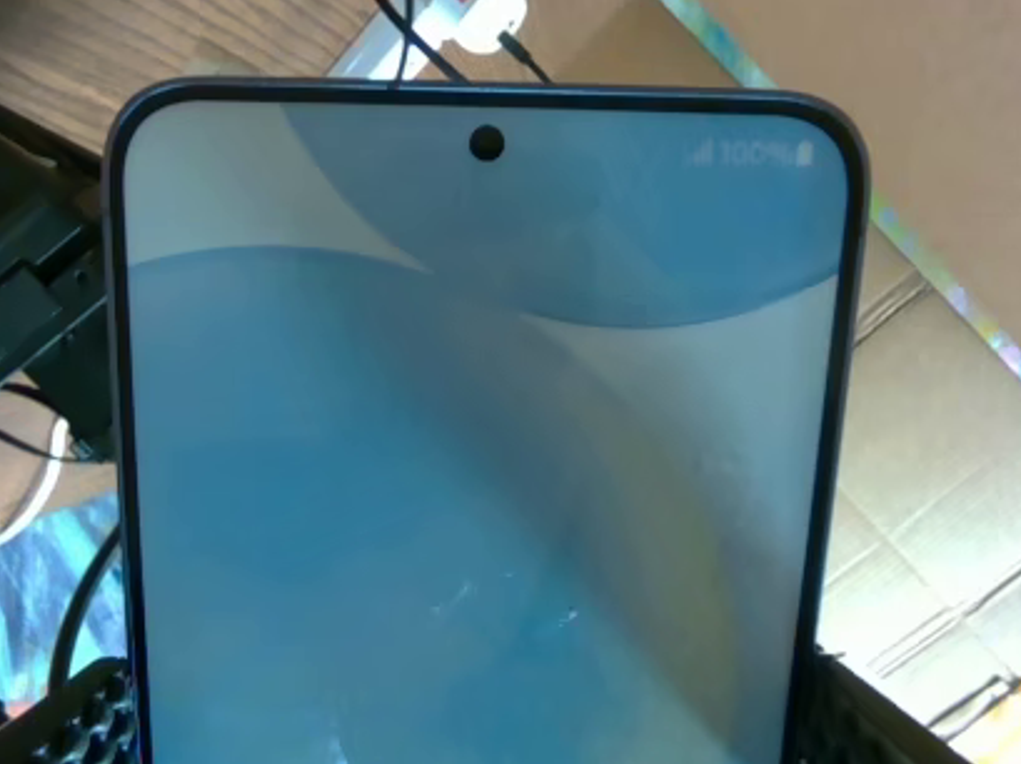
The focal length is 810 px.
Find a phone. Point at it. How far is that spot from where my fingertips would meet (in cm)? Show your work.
Where the fingertips would meet: pixel (433, 705), depth: about 9.5 cm
Phone: pixel (480, 303), depth: about 8.0 cm
Forward = object depth - fingertip depth = 8.0 - 9.5 = -1.5 cm
Right of the fingertips: about 0.5 cm
Down from the fingertips: about -4.5 cm
Total distance = sqrt(forward^2 + right^2 + down^2) = sqrt((-1.5)^2 + 0.5^2 + (-4.5)^2) = 4.8 cm
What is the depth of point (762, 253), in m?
0.078
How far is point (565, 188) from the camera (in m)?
0.077
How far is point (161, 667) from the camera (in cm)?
8.9
